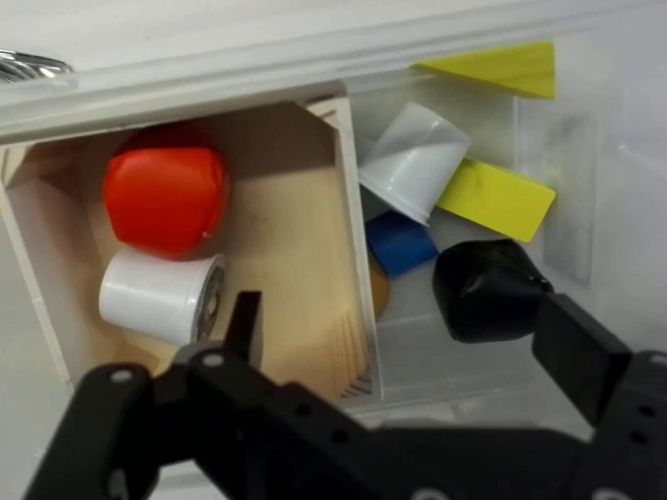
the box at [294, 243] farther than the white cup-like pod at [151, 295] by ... 3.7 cm
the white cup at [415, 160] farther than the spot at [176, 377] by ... 12.2 cm
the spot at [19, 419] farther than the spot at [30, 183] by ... 13.0 cm
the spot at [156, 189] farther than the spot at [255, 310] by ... 5.4 cm
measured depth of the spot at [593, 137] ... 27.7 cm
